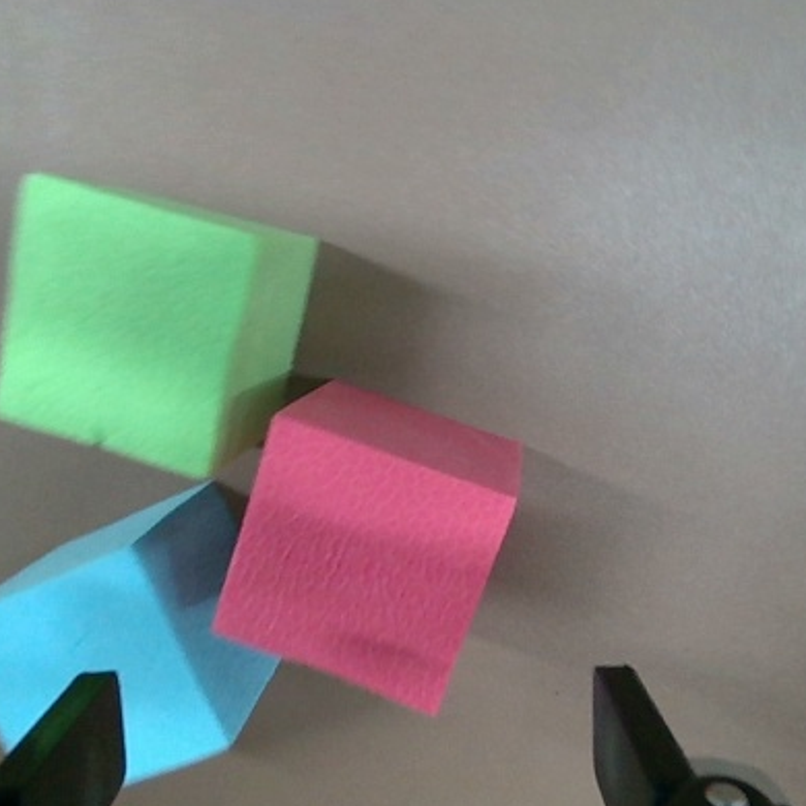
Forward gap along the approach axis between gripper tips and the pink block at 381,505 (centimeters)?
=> about 2.2 cm
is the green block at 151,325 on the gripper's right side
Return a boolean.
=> false
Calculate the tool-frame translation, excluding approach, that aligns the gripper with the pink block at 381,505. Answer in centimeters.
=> 0.4 cm right, 3.1 cm up
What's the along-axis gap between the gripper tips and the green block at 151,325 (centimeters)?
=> about 3.0 cm
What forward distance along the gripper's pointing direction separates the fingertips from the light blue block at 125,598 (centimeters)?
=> about 3.7 cm
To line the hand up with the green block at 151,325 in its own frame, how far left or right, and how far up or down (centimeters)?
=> 4.9 cm left, 7.2 cm up
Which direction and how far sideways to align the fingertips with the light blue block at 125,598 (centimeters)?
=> 6.1 cm left
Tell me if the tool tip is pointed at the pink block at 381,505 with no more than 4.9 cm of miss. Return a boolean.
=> true
